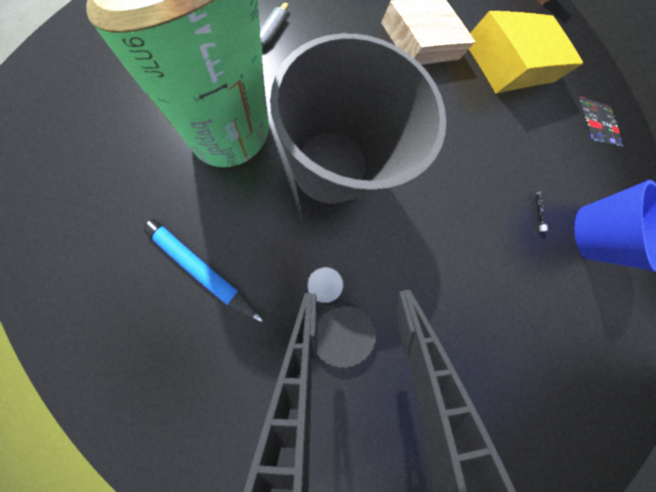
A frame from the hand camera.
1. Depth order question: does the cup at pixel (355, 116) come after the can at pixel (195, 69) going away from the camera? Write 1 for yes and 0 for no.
1
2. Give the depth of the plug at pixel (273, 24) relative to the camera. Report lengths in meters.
Depth: 0.177 m.
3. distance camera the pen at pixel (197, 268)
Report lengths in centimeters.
16.6 cm or so.
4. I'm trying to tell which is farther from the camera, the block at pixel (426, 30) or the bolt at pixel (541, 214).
The bolt is deeper.
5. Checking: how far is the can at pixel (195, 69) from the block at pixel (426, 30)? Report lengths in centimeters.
~18.3 cm
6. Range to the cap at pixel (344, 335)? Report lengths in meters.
About 0.173 m.
